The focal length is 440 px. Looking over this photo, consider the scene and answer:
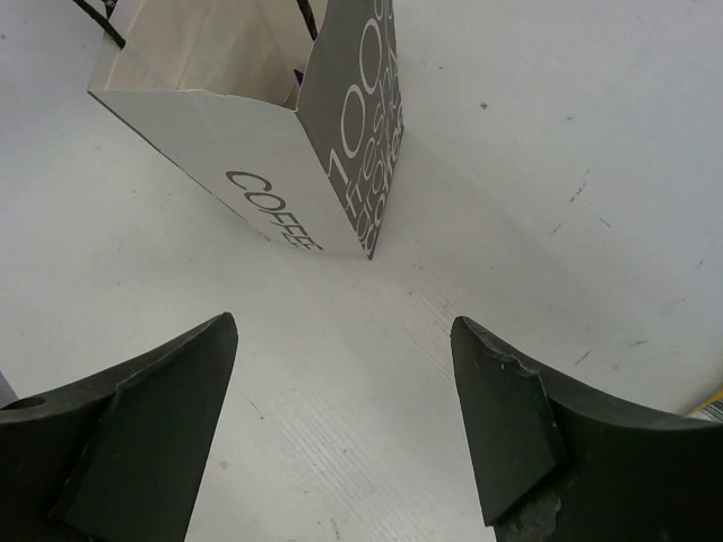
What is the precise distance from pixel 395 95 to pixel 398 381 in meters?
0.223

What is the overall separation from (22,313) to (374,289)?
0.335 metres

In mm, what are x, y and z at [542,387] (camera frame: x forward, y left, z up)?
(87, -36, -22)

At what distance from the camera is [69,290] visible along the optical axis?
1.349 feet

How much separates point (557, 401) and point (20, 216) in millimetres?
525

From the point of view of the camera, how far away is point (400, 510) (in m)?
0.333

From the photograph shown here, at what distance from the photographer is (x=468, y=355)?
12.8 cm

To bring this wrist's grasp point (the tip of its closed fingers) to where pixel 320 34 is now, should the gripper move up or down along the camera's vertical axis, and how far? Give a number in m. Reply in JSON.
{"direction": "up", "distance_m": 0.114}

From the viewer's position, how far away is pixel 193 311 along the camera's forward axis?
1.280 ft

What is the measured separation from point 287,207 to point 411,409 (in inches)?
7.28

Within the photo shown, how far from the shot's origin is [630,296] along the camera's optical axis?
1.126ft

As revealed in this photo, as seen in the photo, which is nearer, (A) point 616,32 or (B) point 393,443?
(B) point 393,443

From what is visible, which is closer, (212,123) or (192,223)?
(212,123)

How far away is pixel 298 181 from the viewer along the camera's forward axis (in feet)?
0.768

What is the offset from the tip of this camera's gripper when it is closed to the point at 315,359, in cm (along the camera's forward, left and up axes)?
(21.7, 3.2, -5.1)

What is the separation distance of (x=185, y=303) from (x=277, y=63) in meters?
0.215

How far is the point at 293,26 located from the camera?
28.1 centimetres

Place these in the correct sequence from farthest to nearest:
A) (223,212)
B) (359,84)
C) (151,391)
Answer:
(223,212), (359,84), (151,391)

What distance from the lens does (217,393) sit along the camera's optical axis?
130mm

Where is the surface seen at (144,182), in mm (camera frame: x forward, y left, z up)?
(425, 211, 92)

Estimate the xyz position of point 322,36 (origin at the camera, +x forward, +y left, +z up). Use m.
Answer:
(0.179, 0.016, 0.098)

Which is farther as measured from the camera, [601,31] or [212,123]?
[601,31]

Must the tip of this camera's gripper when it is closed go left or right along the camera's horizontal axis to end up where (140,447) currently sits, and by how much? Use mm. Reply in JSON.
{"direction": "left", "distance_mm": 37}

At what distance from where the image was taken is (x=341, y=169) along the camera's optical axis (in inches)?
9.47

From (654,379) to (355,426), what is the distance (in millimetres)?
230

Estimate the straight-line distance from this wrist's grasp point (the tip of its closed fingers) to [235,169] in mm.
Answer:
128

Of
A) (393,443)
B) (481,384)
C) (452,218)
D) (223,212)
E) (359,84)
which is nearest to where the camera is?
(481,384)
